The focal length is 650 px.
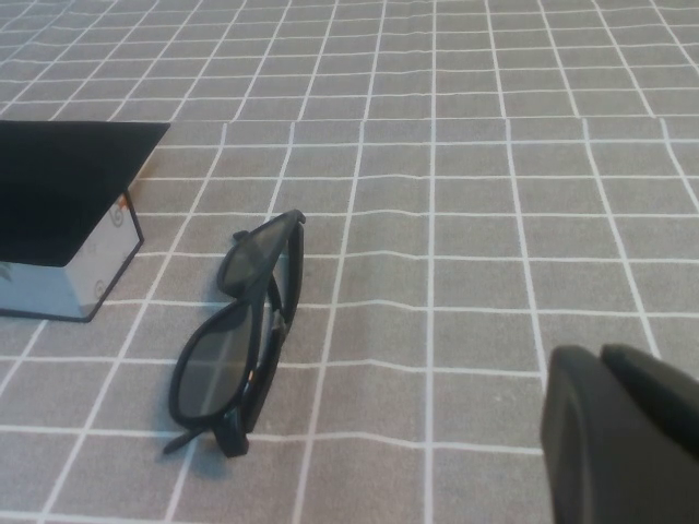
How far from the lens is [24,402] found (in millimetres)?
293

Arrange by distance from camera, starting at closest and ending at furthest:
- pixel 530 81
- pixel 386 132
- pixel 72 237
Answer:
pixel 72 237, pixel 386 132, pixel 530 81

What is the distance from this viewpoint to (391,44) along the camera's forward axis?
581 millimetres

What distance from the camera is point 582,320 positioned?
31.1 cm

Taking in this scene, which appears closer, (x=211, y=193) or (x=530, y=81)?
(x=211, y=193)

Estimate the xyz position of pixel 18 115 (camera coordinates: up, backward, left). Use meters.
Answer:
(0.121, -0.520, 0.253)

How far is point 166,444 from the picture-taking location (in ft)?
0.892

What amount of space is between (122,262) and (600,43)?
431mm

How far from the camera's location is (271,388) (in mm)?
291

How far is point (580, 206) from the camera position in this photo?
0.381 m

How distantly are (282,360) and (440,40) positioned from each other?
1.263ft

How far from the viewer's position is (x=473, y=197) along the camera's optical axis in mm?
395

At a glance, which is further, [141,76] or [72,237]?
[141,76]

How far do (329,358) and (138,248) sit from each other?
0.145 m

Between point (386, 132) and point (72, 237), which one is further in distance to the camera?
point (386, 132)

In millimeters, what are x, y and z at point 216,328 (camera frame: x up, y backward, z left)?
(-28, -311, 58)

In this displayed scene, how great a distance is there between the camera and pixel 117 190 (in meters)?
0.353

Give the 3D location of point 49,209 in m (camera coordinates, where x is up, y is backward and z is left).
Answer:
(0.031, -0.342, 0.150)

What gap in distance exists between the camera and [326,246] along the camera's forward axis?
0.366 metres

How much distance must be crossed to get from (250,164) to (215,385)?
193 millimetres

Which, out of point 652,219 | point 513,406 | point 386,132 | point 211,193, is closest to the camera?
point 513,406

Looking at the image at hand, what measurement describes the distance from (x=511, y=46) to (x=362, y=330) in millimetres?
355

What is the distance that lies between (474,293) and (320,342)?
0.083 m
